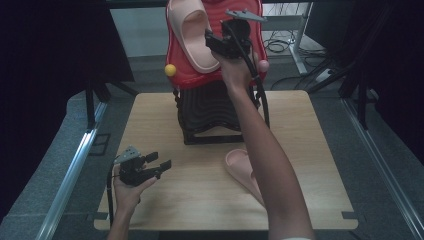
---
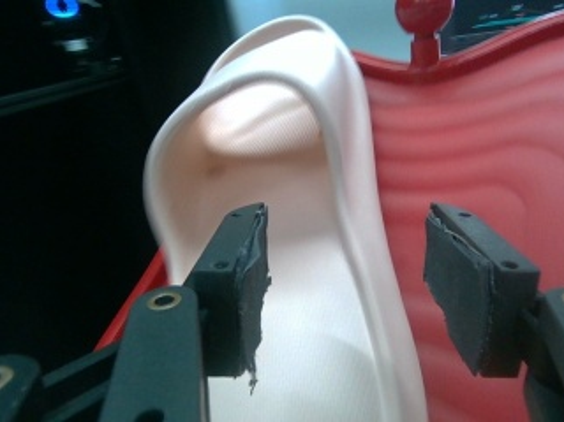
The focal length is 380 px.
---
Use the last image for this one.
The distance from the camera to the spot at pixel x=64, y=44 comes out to 880 millimeters.
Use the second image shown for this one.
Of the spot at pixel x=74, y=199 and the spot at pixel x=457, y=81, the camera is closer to the spot at pixel x=457, y=81.
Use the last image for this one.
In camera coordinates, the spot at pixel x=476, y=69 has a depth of 202 millimeters.
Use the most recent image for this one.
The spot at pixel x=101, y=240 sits 1020 millimeters from the camera.
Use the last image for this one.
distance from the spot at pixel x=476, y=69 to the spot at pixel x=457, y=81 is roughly 12 millimeters
